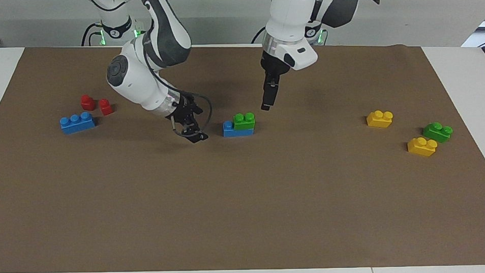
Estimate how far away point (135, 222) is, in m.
0.84
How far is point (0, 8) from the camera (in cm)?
178.0
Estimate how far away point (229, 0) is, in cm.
182.8
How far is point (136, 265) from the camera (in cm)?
78.5
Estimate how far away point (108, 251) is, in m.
0.80
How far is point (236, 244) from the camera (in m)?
0.82
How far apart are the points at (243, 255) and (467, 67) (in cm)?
112.9
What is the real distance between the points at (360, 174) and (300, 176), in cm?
17.8
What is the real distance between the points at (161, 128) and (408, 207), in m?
0.77
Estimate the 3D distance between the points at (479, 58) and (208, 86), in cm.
109.7
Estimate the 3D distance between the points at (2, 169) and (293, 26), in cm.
90.8
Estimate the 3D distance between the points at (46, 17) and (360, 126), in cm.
179.6
